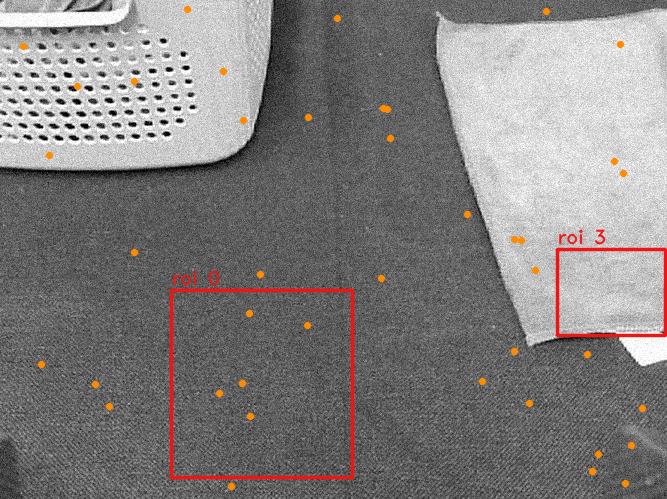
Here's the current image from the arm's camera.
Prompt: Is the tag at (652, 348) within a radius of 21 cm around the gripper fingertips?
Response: No.

